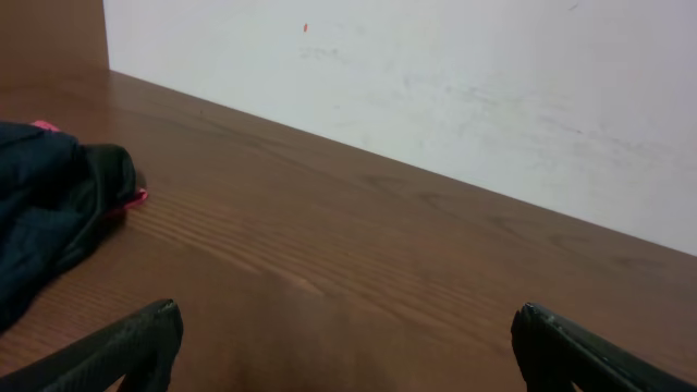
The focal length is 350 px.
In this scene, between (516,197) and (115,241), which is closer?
(115,241)

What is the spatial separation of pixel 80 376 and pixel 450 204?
51.7 cm

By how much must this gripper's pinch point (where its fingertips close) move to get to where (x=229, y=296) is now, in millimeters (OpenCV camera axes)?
(-103, 52, 204)

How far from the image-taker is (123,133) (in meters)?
0.48

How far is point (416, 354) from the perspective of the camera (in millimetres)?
298

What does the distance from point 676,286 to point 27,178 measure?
75.4 cm

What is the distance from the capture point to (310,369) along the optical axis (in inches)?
10.36

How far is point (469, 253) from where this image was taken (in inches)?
17.39

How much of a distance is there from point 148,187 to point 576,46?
0.59m

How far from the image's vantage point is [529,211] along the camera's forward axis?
58.5cm

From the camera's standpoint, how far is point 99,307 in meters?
0.26

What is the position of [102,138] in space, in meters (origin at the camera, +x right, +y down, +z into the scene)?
(-0.320, -0.074, 0.451)

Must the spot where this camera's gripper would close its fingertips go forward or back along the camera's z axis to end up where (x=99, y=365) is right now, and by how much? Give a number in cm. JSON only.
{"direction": "back", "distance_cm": 3.0}

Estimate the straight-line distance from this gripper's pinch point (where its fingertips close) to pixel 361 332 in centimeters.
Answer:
22.3

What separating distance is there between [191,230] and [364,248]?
182mm

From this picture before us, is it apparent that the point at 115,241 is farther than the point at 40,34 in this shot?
No

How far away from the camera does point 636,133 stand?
1.750ft

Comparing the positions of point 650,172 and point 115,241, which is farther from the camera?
point 650,172

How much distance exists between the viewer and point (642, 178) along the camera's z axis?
0.56 m

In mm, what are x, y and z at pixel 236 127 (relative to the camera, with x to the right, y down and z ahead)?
(-187, -112, 578)

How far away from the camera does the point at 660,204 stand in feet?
1.89

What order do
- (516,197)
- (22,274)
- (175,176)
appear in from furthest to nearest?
(516,197), (175,176), (22,274)

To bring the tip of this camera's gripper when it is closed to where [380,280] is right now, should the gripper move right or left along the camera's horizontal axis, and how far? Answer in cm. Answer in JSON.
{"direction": "right", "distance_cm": 3.1}

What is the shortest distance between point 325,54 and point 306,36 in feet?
0.13

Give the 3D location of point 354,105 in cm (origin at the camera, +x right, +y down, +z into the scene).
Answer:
(0.5, -15.3, 59.3)

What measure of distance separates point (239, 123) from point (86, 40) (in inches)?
11.57

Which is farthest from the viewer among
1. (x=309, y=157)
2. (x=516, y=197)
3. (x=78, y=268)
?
(x=516, y=197)
